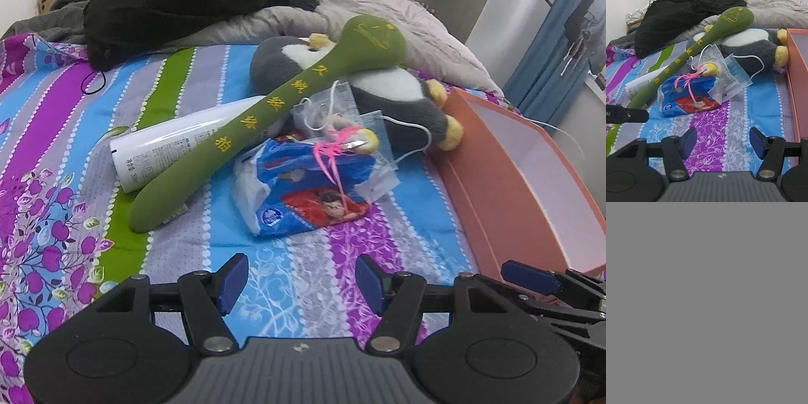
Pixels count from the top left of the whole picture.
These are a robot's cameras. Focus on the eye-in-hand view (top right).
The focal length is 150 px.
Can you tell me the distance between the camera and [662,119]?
0.342 metres

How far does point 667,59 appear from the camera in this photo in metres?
0.538

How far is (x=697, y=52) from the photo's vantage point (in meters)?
0.376

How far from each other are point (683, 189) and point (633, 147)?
0.153ft

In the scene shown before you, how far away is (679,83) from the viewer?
13.10 inches

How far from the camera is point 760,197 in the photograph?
4.3 cm

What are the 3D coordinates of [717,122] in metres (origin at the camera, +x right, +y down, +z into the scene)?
(0.021, 0.042, 0.297)

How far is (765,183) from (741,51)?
327mm

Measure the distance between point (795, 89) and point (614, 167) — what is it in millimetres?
292

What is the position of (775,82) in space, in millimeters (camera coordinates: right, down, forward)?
(172, -47, 350)

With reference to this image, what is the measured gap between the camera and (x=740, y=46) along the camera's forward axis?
0.341 metres

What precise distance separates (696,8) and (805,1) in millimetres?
869

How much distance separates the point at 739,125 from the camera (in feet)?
0.906

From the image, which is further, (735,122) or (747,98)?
(747,98)

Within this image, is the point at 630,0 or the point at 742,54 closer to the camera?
the point at 742,54

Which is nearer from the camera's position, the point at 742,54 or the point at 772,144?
the point at 772,144

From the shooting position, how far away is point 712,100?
0.330 meters
